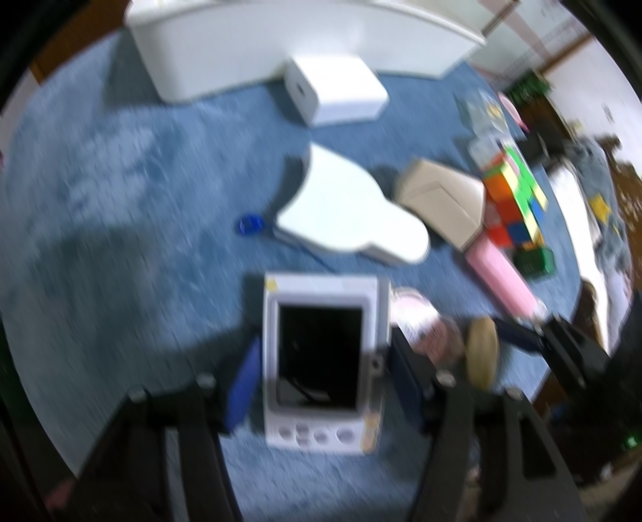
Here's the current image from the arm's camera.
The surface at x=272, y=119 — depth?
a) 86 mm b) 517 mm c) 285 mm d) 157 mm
d
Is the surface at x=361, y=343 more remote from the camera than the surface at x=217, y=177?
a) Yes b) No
b
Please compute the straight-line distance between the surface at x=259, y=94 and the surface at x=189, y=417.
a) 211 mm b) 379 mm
a
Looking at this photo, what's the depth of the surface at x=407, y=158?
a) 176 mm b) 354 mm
a
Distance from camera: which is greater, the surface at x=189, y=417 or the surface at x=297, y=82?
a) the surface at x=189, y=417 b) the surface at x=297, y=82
b
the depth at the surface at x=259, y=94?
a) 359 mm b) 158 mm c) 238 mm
b
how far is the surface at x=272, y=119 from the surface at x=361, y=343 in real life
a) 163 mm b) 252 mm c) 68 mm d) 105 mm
a
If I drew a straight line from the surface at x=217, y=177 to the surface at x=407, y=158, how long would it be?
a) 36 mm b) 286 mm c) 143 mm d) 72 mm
c
